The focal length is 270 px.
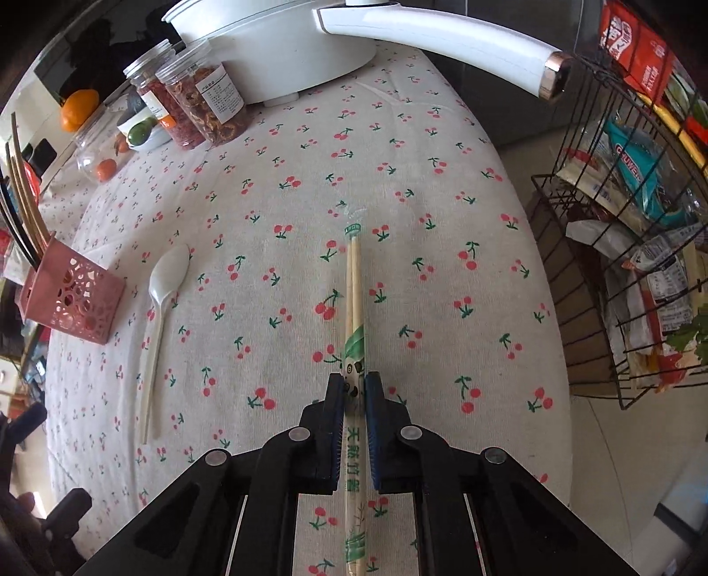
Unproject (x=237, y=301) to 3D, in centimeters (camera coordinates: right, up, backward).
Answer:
(-7.5, 0.6, -16.1)

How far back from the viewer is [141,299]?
18.1 centimetres

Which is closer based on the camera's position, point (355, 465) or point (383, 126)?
point (355, 465)

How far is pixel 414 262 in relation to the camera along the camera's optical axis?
149 mm

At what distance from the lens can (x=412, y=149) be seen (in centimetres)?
17.8

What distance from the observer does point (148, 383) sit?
0.150 meters

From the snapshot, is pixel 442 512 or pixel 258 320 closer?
pixel 442 512

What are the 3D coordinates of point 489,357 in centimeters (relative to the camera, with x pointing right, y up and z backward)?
(6.7, -2.3, -12.4)

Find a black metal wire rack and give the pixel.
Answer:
(589, 284)

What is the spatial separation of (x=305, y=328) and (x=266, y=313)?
27 mm

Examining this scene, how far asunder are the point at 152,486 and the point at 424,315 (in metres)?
0.227

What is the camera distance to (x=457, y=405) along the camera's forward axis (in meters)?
0.121

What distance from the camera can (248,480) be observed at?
6.3cm

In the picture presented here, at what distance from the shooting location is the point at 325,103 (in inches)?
8.49

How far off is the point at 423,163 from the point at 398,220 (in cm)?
5.7

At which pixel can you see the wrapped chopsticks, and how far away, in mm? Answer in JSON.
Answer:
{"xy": [353, 284], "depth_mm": 142}

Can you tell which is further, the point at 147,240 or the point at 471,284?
the point at 147,240

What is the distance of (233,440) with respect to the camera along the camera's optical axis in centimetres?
13.4

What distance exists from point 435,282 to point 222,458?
0.128 meters
